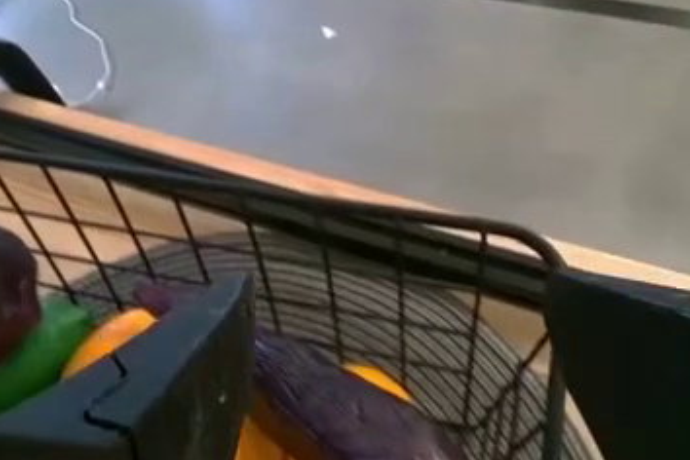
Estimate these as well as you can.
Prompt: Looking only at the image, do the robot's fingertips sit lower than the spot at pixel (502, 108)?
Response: Yes.

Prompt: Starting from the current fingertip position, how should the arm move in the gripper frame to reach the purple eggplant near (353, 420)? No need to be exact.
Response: Travel 0.01 m left, 0.09 m down and 0.08 m forward.

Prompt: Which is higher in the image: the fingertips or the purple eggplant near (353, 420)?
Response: In the image, the fingertips appear higher than the purple eggplant near (353, 420).

